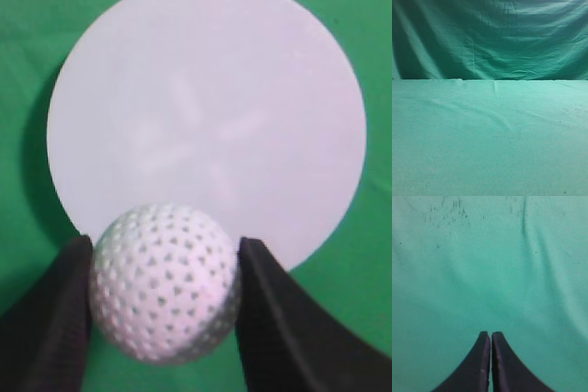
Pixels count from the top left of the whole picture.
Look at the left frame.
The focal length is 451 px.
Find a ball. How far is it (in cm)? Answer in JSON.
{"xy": [165, 284], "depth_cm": 10.0}
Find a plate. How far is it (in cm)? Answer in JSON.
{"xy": [234, 69], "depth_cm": 17.2}
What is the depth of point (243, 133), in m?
0.175
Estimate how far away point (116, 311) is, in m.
0.102
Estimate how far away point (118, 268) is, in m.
0.103
